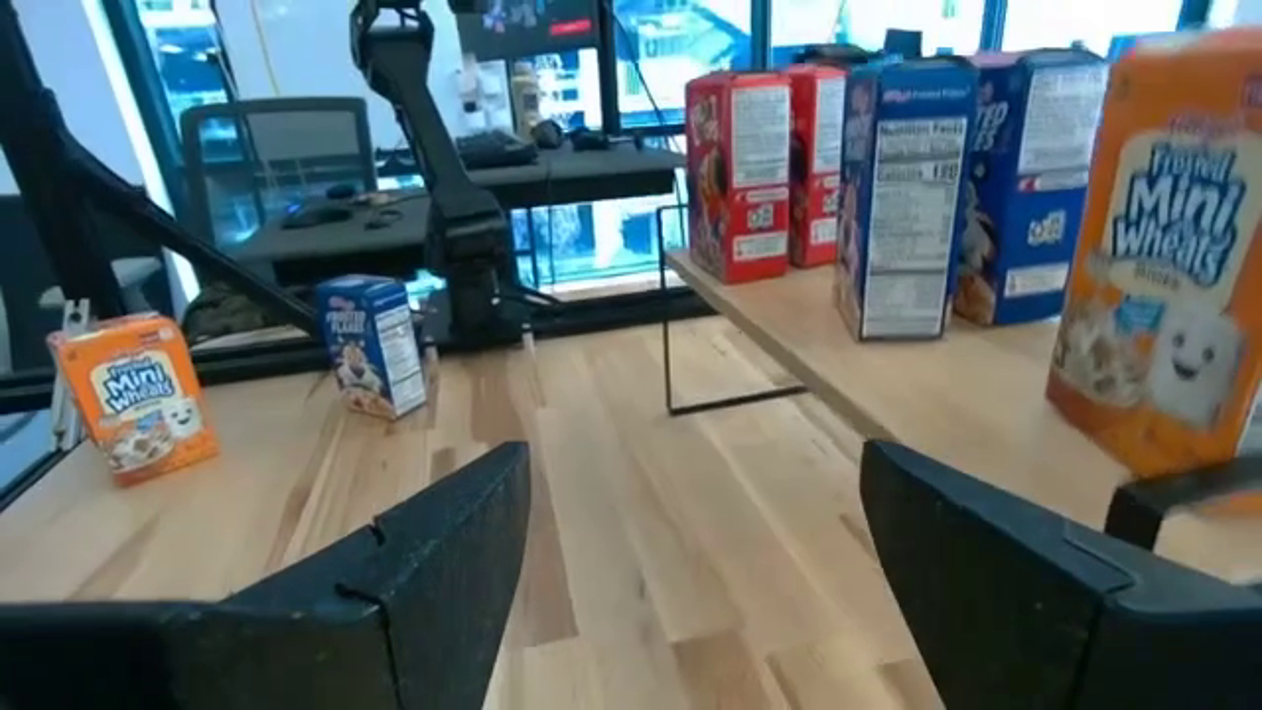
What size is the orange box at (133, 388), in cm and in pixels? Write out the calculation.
Physical size ≈ 12.8 cm
Opposite edges: (109, 320), (163, 473)
Size in pixels = √((163 − 109)² + (473 − 320)²) = 162 px
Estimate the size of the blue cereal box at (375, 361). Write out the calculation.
Physical size ≈ 12.8 cm
Opposite edges: (358, 277), (386, 416)
Size in pixels = √((386 − 358)² + (416 − 277)²) = 142 px
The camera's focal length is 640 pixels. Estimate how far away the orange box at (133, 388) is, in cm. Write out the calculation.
Depth = focal length × physical size ÷ size in pixels = 640 × 12.8 ÷ 162 = 50.6 cm
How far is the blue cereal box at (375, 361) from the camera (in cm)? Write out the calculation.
Depth = focal length × physical size ÷ size in pixels = 640 × 12.8 ÷ 142 = 57.7 cm
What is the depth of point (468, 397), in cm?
62.2
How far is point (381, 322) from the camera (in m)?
0.552
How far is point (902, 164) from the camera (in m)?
0.270
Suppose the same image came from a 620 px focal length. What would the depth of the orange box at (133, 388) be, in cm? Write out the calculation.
Depth = focal length × physical size ÷ size in pixels = 620 × 12.8 ÷ 162 = 49.0 cm
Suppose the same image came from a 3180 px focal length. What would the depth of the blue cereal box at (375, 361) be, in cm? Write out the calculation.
Depth = focal length × physical size ÷ size in pixels = 3180 × 12.8 ÷ 142 = 286.6 cm
